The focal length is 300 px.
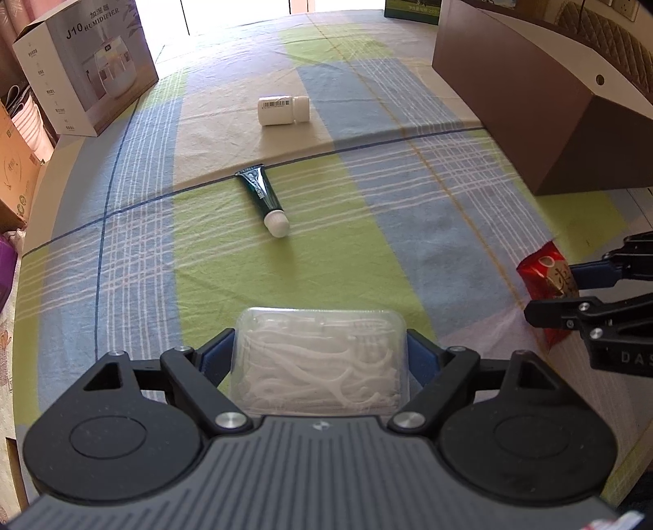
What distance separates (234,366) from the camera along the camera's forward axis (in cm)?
12.6

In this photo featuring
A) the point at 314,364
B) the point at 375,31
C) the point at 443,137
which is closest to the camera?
the point at 314,364

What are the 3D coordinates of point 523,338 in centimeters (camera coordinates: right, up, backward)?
(13.1, -5.1, -16.1)

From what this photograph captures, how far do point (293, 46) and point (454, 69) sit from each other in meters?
0.233

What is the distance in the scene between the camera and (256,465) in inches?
1.82

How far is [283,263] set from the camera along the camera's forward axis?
7.66 inches

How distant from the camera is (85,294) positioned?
183mm

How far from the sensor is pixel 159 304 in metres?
0.180

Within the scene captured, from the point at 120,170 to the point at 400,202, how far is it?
0.264 metres

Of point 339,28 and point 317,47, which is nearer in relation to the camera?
point 317,47

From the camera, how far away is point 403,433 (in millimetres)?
57

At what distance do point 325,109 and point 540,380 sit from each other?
0.936ft

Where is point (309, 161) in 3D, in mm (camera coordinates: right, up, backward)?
(-9, 81, -241)

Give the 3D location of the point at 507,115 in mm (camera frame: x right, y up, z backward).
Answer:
(179, 138, -228)

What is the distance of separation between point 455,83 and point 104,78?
425 millimetres

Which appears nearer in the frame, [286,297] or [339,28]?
[286,297]

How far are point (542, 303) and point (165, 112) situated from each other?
397 mm

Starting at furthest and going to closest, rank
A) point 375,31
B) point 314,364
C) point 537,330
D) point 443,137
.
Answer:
point 375,31, point 443,137, point 537,330, point 314,364

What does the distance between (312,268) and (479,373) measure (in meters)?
0.126

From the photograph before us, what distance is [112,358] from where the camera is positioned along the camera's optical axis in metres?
0.080

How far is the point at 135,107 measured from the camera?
30.5 centimetres

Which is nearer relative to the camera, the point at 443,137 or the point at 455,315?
the point at 455,315

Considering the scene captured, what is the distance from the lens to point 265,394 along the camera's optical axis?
12.1 centimetres
